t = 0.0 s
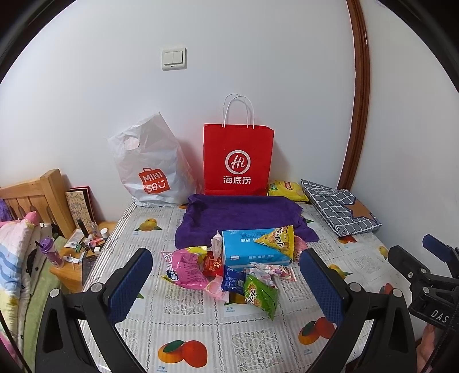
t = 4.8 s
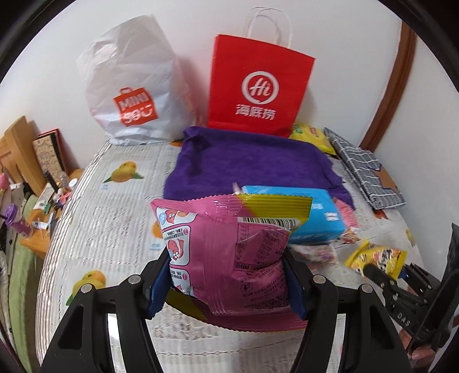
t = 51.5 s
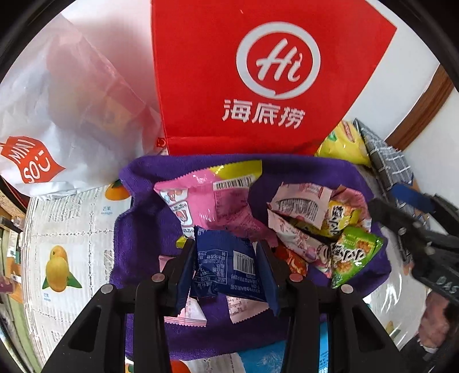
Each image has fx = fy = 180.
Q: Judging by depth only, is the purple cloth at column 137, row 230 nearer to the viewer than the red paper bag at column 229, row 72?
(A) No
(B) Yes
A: A
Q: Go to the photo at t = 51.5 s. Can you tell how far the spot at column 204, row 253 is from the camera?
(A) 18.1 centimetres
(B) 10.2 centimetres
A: B
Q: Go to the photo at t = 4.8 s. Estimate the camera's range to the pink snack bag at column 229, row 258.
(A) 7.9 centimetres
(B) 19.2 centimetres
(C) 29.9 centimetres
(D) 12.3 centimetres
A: A
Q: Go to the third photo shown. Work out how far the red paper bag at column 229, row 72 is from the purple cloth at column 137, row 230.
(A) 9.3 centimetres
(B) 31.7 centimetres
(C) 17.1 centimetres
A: C
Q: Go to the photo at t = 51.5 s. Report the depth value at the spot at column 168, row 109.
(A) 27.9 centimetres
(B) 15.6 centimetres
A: B
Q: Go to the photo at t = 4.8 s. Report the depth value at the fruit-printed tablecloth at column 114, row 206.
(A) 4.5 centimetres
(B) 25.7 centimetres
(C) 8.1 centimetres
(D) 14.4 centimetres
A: B
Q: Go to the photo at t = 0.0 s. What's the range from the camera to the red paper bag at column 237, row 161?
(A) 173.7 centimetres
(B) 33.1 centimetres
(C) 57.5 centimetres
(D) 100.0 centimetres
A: C
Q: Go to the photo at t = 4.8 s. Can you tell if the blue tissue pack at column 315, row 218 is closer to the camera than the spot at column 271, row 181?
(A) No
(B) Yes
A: B
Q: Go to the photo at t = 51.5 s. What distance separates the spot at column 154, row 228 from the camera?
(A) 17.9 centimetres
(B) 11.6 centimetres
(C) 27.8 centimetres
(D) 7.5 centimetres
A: A
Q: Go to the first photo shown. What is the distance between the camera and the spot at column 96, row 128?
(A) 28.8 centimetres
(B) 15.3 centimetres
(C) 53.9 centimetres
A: C
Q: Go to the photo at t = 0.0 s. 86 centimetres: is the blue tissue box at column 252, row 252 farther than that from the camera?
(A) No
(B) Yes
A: A
